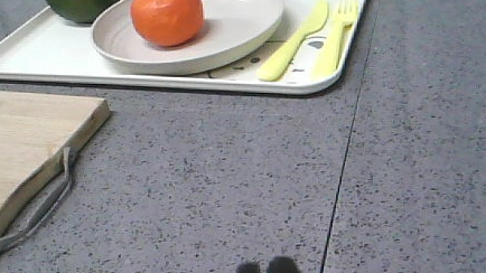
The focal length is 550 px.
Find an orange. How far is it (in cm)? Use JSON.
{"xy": [166, 10], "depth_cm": 53.2}
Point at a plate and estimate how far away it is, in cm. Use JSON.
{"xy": [242, 8], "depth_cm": 61.7}
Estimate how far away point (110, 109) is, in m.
0.497
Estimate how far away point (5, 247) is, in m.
0.365
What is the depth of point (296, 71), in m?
0.505
